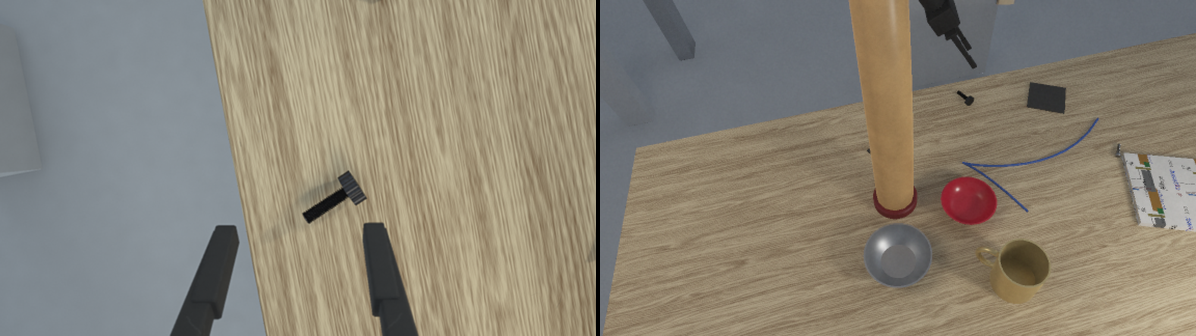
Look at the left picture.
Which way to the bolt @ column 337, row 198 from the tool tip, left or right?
Right.
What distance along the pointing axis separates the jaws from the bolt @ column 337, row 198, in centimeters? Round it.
9 centimeters.
